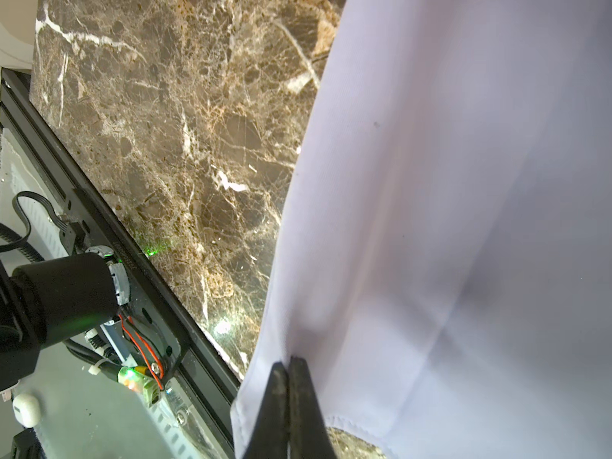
The actual distance between the surface at column 507, row 212 and the surface at column 523, row 126 is close to 0.031 meters.
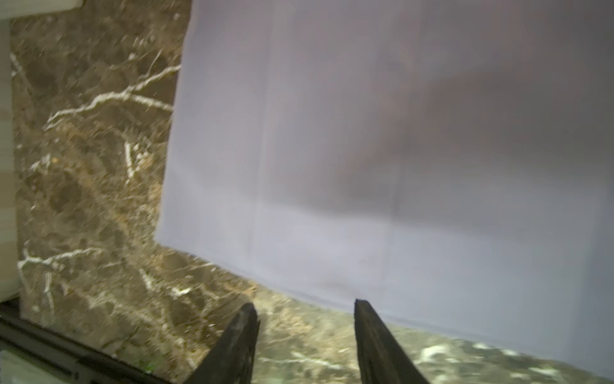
The actual distance between the surface at column 365, row 92 and the surface at column 409, row 190 is close to 0.082 meters.
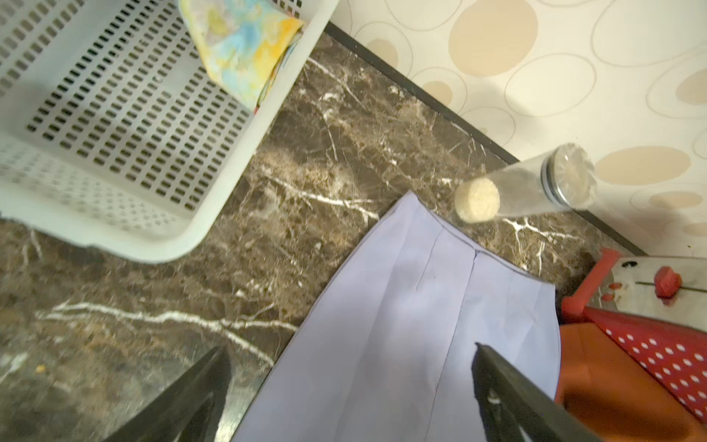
The actual distance between the surface at column 301, row 277 and the surface at column 338, row 335 is close to 0.086 meters.
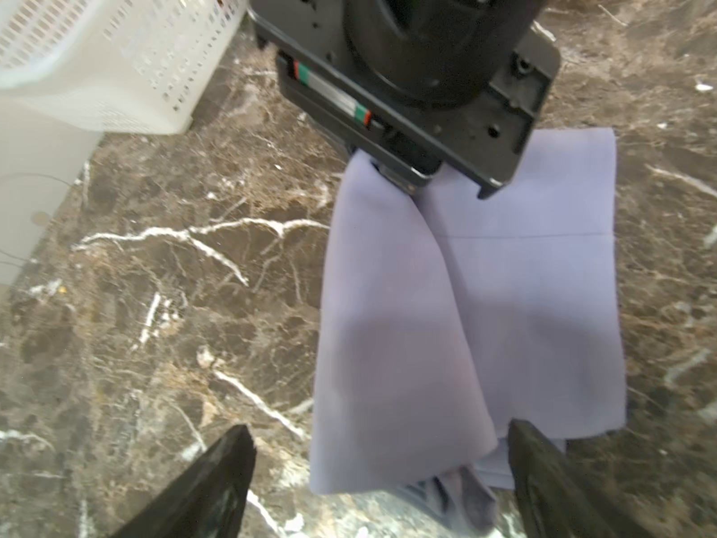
The actual distance between the surface at column 151, row 113 and the surface at column 585, row 186 is close to 0.356 meters.
